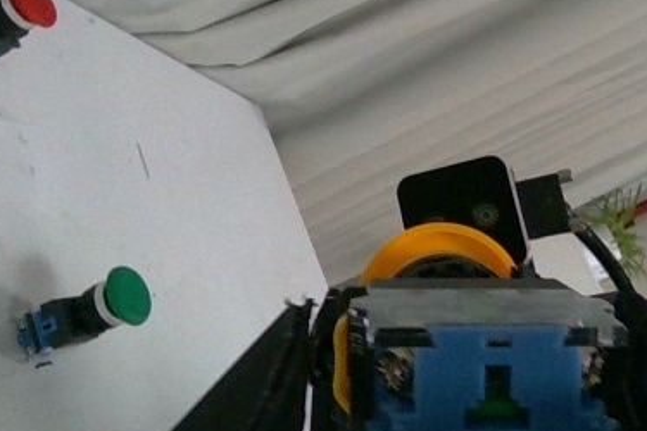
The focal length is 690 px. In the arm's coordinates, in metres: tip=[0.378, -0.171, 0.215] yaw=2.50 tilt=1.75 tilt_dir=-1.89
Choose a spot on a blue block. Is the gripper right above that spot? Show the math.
Blue block: at (489, 430)
Spot straight below the gripper: (464, 306)
Error right in the picture ≈ 0.011 m
Error up in the picture ≈ -0.016 m
Picture right, in the arm's axes = (cos(yaw), sin(yaw)) = (cos(2.50), sin(2.50)) = (-0.801, 0.598)
Picture up, in the arm's axes = (-sin(yaw), cos(yaw)) = (-0.598, -0.801)
Move = error right × picture right + error up × picture up = 0.011 × (-0.801, 0.598) + (-0.016) × (-0.598, -0.801) = (0.001, 0.019) m
New position = tip + move = (0.378, -0.171) + (0.001, 0.019) = (0.379, -0.152) m
Length of the move = √(0.001² + 0.019²) = 0.019 m
Lined up (within 0.02 m)? 0.019 < 0.02, so yes
